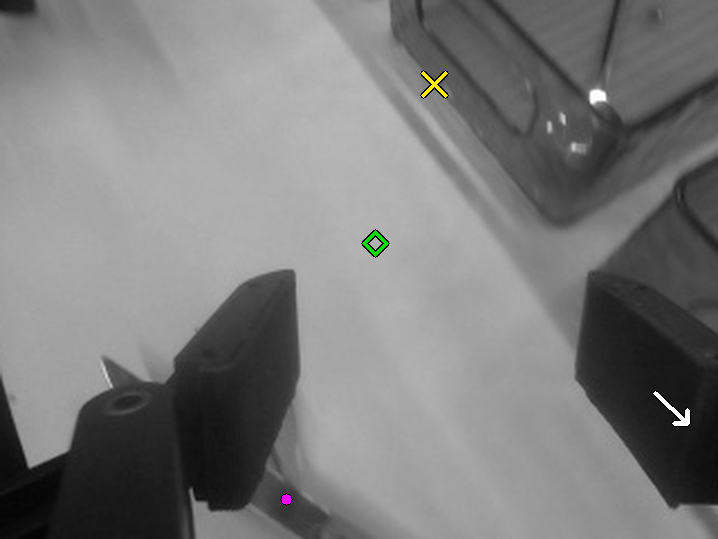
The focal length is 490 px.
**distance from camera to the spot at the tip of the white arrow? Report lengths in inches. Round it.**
3 inches.

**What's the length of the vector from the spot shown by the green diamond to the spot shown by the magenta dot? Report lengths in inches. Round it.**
4 inches.

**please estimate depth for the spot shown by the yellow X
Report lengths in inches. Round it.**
10 inches.

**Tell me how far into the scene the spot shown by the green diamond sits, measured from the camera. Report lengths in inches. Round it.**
9 inches.

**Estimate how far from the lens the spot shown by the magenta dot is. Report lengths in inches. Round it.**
7 inches.

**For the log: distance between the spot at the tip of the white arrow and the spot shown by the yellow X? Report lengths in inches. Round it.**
9 inches.

